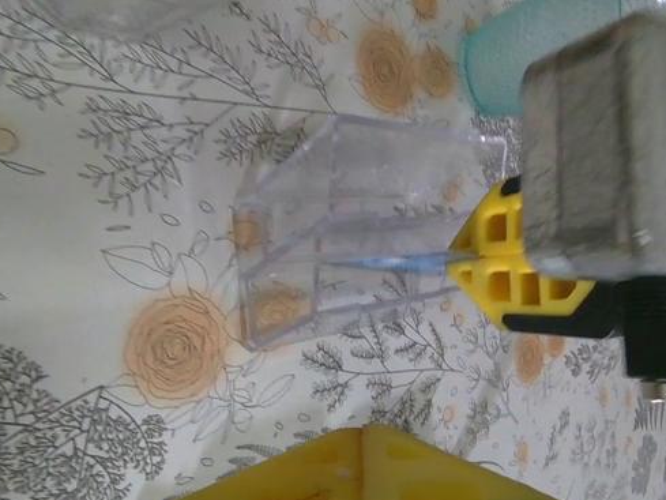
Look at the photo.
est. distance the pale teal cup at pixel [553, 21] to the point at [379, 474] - 26.2 centimeters.
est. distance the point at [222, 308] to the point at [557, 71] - 15.6 centimeters.
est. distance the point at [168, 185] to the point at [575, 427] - 37.2 centimeters.
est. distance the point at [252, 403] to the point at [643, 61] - 18.7 centimeters.
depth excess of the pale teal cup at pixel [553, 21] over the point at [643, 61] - 18.6 centimeters.
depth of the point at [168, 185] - 19.8 centimeters.
